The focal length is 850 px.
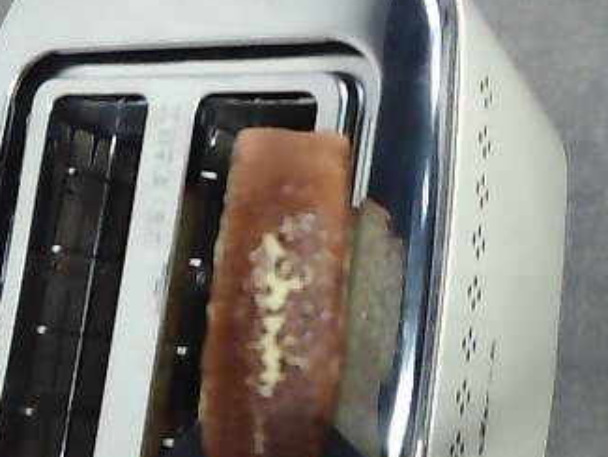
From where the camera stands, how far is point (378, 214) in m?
0.175

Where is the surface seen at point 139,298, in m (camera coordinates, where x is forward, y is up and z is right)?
(0.233, -0.019, -0.046)

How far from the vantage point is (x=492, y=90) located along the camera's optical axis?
0.785 ft

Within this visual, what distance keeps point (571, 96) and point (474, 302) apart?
175mm

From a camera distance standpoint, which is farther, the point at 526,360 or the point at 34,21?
the point at 526,360

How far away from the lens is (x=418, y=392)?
0.197m

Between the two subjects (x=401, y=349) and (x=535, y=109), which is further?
(x=535, y=109)

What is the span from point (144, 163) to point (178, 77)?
26 mm

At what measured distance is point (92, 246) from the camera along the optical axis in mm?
270

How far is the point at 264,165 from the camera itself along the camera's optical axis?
111 millimetres

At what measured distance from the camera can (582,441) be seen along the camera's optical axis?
1.130ft

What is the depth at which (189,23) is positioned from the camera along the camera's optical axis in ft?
0.769

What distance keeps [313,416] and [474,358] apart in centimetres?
13.2

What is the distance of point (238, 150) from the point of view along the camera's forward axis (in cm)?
11.5

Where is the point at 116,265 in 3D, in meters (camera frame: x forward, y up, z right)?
(0.276, -0.012, -0.061)

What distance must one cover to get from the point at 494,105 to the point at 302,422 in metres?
0.158

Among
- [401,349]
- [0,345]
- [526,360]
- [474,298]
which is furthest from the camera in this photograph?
[526,360]

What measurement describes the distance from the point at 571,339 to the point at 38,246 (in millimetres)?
217

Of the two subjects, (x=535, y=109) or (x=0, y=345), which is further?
(x=535, y=109)

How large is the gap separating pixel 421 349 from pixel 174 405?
0.076 metres

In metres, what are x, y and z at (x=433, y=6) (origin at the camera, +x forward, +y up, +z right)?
(0.207, 0.053, 0.031)

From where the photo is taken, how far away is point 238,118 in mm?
231

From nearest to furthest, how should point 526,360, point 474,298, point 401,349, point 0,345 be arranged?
point 401,349
point 474,298
point 0,345
point 526,360
